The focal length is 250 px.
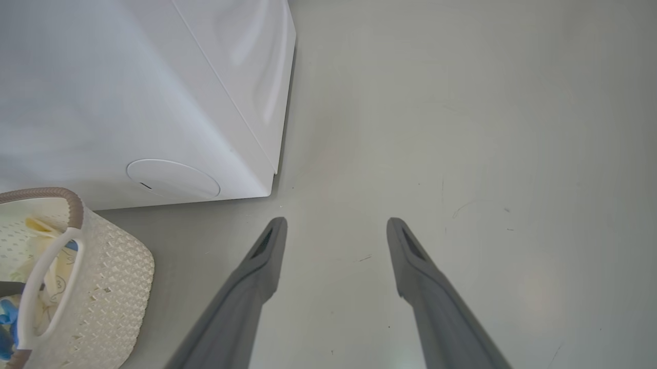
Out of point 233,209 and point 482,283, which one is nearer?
point 482,283

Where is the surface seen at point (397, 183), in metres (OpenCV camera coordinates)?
(0.088, 0.001, 0.336)

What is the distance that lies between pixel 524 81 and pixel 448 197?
0.784 feet

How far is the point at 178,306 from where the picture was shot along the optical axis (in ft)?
1.016

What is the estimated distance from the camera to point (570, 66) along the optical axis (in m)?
0.377

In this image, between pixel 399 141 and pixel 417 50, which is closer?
pixel 399 141

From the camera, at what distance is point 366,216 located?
0.320 m

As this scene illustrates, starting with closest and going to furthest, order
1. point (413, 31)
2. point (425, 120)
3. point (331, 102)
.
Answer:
point (425, 120), point (331, 102), point (413, 31)

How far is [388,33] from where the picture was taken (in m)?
0.501

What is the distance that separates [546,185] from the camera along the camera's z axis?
29.6cm

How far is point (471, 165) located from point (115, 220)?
54.6 centimetres

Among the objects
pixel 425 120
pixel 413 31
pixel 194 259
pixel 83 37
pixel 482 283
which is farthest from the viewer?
pixel 413 31

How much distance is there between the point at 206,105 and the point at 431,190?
27.0 cm

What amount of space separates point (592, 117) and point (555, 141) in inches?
2.72

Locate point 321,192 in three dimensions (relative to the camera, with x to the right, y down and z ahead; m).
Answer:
(-0.013, 0.014, 0.349)

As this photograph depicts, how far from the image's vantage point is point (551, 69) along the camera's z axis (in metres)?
0.381

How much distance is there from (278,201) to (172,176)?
0.134m

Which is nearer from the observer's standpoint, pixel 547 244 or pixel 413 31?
pixel 547 244

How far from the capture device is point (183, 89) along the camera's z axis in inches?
7.46

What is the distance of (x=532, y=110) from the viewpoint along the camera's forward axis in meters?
0.352

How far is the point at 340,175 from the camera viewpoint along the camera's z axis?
1.172 ft

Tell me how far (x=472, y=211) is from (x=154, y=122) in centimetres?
34.4

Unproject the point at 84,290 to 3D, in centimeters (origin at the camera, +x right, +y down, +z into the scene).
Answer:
(-24.3, 10.7, 23.5)
